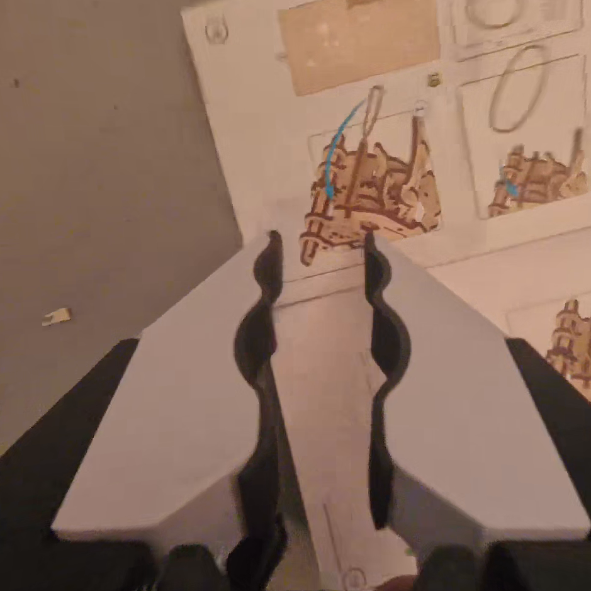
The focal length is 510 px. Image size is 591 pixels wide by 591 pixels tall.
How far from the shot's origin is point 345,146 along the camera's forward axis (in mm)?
150

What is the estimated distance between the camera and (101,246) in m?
0.159

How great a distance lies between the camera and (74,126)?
0.156 m

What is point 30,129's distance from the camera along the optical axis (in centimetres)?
15.6

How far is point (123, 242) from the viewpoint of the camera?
0.158 metres

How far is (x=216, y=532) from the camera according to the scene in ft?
0.230

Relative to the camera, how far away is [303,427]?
155 mm

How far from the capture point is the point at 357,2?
148mm
